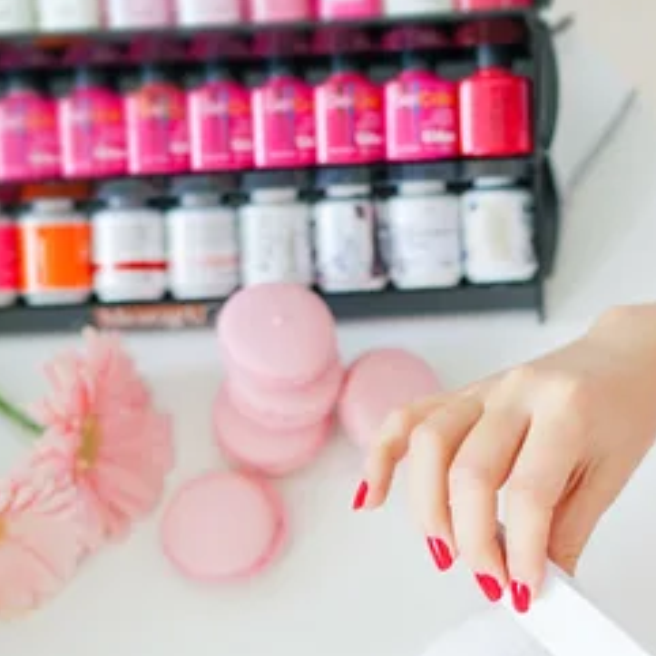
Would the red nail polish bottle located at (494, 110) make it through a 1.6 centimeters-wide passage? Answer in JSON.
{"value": false}

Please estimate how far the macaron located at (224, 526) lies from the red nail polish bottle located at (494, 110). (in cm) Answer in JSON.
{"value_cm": 22.6}

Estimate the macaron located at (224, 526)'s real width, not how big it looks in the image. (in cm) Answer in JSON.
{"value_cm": 5.2}

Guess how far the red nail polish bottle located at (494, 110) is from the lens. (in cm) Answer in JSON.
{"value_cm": 108.8}

